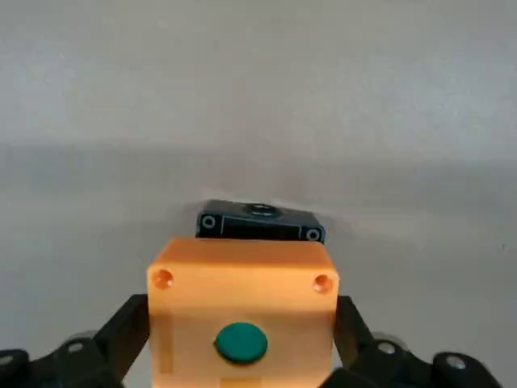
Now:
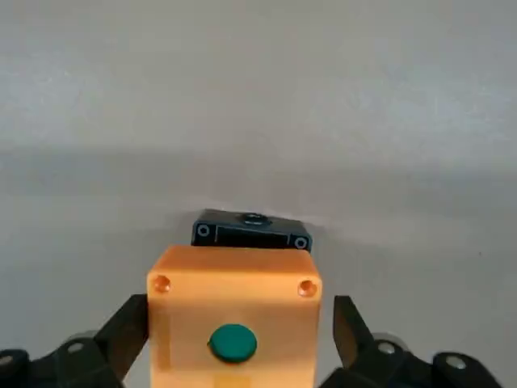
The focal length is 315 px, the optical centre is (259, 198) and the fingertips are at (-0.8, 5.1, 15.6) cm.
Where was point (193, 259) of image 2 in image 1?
[197, 253]
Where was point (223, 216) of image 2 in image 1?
[229, 206]
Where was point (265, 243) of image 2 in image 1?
[275, 235]
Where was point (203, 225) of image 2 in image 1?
[208, 216]
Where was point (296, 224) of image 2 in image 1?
[308, 215]
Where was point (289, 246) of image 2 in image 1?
[301, 238]
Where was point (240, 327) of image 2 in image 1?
[249, 326]
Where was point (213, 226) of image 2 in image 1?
[219, 217]
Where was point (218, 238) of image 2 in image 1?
[224, 229]
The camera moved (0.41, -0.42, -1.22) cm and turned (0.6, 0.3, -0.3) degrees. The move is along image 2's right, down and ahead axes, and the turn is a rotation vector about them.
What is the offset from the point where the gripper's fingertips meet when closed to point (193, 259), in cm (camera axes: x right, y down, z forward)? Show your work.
Match in image 1: (197, 253)
Lens distortion: small
With the camera's turn undone = (197, 253) rotated by (-0.6, -0.3, 0.3) degrees = (195, 256)
Parallax in y = 256 - 259 = -3 px, too small to triangulate
Estimated depth ~ 14.6 cm
Right of the camera = (x - centre x) * depth / focal length = (193 - 259) * 14.6 / 315 = -3.1 cm
Down from the camera = (y - centre y) * depth / focal length = (259 - 198) * 14.6 / 315 = 2.8 cm
Offset = (right, down, depth) - fingertips = (-3.1, 2.8, 14.6) - (-0.8, 5.1, 15.6) = (-2.3, -2.3, -1.0) cm
Is that point where the fingertips would close? no
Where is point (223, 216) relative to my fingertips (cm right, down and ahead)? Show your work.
Match in image 1: (229, 206)
Lens distortion: small
With the camera's turn undone = (229, 206) rotated by (-0.6, -0.3, 0.3) degrees = (227, 209)
Parallax in y = 209 - 216 = -7 px, too small to triangulate
Estimated depth ~ 19.9 cm
Right of the camera = (x - centre x) * depth / focal length = (223 - 259) * 19.9 / 315 = -2.3 cm
Down from the camera = (y - centre y) * depth / focal length = (216 - 198) * 19.9 / 315 = 1.1 cm
Offset = (right, down, depth) - fingertips = (-2.3, 1.1, 19.9) - (-0.8, 5.1, 15.6) = (-1.5, -4.0, 4.3) cm
Is that point where the fingertips would close? no
